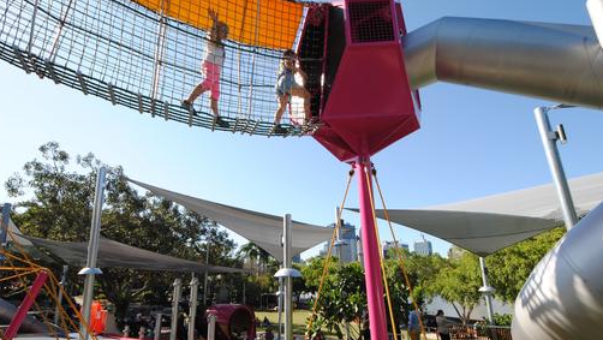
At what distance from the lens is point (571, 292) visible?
225 cm

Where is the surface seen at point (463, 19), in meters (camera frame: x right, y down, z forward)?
(1.62, -1.51, 3.95)

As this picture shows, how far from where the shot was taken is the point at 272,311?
4783cm

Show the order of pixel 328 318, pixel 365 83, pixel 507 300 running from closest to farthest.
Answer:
1. pixel 365 83
2. pixel 328 318
3. pixel 507 300

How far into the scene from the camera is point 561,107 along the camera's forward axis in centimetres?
784

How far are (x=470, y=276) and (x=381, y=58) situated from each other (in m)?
24.3

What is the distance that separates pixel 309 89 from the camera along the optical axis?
15.7ft

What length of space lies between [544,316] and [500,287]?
21.8 meters

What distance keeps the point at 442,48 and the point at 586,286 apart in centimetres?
264

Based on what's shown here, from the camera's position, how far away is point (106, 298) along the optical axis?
1123 inches

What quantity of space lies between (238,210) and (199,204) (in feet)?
4.43

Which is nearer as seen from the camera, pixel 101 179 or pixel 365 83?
pixel 365 83

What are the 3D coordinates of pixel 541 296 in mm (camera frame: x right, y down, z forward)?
(1537, 810, 2488)

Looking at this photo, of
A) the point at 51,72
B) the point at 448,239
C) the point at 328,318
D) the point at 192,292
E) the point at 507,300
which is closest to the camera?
the point at 51,72

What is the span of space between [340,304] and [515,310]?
558 centimetres

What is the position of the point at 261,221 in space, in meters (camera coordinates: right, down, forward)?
(-1.29, 1.65, 12.39)

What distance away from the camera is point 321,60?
15.4ft

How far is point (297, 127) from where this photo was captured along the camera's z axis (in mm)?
4516

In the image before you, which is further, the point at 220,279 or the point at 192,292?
the point at 220,279

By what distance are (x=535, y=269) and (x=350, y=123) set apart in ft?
8.27

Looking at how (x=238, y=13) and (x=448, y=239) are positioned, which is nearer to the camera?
(x=238, y=13)

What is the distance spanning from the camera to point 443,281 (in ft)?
93.7

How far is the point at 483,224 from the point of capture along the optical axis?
11087 mm
